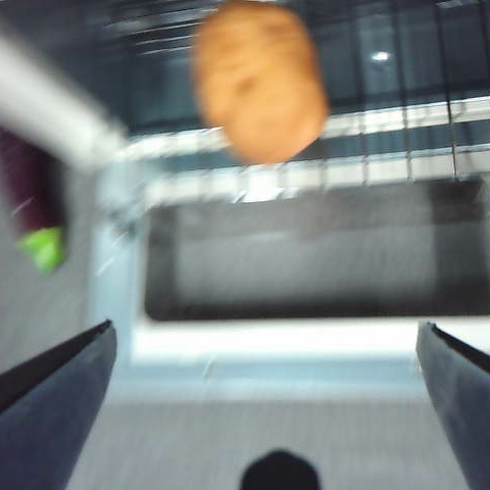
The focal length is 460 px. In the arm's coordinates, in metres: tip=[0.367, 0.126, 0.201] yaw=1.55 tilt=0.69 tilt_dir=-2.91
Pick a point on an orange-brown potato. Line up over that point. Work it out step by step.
Orange-brown potato: pixel (259, 80)
Spot straight below the gripper: (327, 361)
Offset right in the image ~ -0.015 m
Offset up in the image ~ 0.117 m
Image right, in the arm's axes = (cos(yaw), sin(yaw)) = (cos(1.55), sin(1.55)) = (0.021, 1.000)
Image up, in the arm's axes = (-sin(yaw), cos(yaw)) = (-1.000, 0.021)
Move = offset right * image right + offset up * image up = -0.015 * (0.021, 1.000) + 0.117 * (-1.000, 0.021) = (-0.117, -0.013) m
New position = tip + move = (0.367, 0.126) + (-0.117, -0.013) = (0.250, 0.113) m
Length of the move = sqrt((-0.117)**2 + (-0.013)**2) = 0.118 m
Already lined up (within 0.02 m)? 0.118 >= 0.02, so no
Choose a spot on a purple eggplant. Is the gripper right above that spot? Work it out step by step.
Purple eggplant: pixel (26, 194)
Spot straight below the gripper: (327, 361)
Offset right in the image ~ -0.212 m
Offset up in the image ~ 0.117 m
Image right, in the arm's axes = (cos(yaw), sin(yaw)) = (cos(1.55), sin(1.55)) = (0.021, 1.000)
Image up, in the arm's axes = (-sin(yaw), cos(yaw)) = (-1.000, 0.021)
Move = offset right * image right + offset up * image up = -0.212 * (0.021, 1.000) + 0.117 * (-1.000, 0.021) = (-0.121, -0.210) m
New position = tip + move = (0.367, 0.126) + (-0.121, -0.210) = (0.246, -0.084) m
Length of the move = sqrt((-0.121)**2 + (-0.210)**2) = 0.242 m
Lined up (within 0.02 m)? 0.242 >= 0.02, so no
